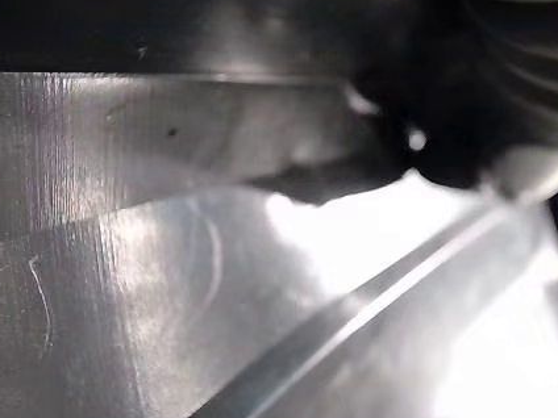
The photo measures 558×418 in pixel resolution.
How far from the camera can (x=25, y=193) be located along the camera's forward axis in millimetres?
62

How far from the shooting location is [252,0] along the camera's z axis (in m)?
0.069

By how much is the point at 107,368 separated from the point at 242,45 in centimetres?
6.5

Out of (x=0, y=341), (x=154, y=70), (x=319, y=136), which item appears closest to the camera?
(x=0, y=341)

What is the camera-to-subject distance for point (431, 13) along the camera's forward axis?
85 millimetres

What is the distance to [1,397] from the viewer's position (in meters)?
0.057

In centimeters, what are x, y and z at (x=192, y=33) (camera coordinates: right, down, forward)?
(-1.5, -3.1, 7.2)

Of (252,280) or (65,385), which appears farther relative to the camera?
(252,280)

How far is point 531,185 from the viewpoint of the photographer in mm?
103

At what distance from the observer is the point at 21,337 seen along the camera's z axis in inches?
2.34

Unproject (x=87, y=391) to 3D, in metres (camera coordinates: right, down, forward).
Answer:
(-0.031, 0.029, 0.063)

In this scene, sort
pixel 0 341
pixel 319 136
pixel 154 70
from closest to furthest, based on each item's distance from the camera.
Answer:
pixel 0 341
pixel 154 70
pixel 319 136

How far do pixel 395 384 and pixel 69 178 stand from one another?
0.092 m

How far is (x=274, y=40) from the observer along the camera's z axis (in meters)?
0.083

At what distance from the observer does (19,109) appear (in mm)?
63

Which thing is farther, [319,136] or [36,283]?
[319,136]

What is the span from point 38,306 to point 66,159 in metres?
0.024

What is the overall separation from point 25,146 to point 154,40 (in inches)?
1.11

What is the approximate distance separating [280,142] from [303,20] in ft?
0.095

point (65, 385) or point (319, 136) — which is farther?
point (319, 136)

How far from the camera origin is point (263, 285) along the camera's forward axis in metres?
0.090

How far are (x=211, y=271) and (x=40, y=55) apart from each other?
0.049 metres

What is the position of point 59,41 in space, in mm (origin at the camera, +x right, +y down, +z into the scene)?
(-35, -27, 63)
